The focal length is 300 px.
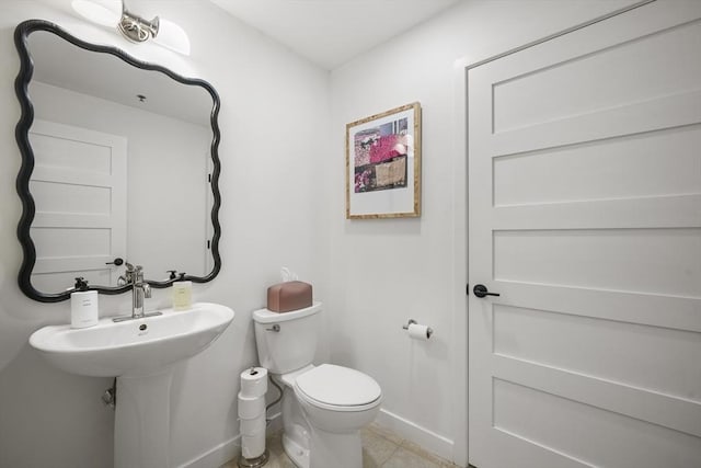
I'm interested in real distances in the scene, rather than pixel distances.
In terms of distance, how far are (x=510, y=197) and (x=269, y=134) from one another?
1410 mm

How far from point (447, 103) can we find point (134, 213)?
1.64 metres

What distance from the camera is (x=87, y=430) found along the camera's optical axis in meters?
1.20

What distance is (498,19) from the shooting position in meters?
1.44

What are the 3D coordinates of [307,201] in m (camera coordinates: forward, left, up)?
(2.07, 0.30, 0.23)

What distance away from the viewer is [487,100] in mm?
1469

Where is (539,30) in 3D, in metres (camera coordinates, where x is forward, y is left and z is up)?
(1.32, -0.84, 0.90)

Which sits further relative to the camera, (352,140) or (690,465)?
(352,140)

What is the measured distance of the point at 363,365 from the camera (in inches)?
78.9

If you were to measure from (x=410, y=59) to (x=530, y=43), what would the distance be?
0.65m

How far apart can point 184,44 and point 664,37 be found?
2.03m

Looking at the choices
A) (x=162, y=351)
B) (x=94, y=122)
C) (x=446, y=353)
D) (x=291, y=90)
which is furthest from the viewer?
(x=291, y=90)

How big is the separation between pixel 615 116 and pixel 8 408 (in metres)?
2.49

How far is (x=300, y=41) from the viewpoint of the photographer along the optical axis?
1.88 m

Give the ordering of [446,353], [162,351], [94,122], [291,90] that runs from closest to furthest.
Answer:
[162,351]
[94,122]
[446,353]
[291,90]

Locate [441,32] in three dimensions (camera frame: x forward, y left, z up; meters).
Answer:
(1.63, -0.50, 1.11)

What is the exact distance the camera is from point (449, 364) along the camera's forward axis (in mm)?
1596

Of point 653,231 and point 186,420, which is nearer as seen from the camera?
point 653,231

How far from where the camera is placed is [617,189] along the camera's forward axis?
3.84ft

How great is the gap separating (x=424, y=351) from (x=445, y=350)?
0.43 feet

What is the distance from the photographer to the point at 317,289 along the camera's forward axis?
213 centimetres

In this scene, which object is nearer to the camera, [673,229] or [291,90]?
[673,229]

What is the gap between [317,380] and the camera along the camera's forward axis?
1.48m
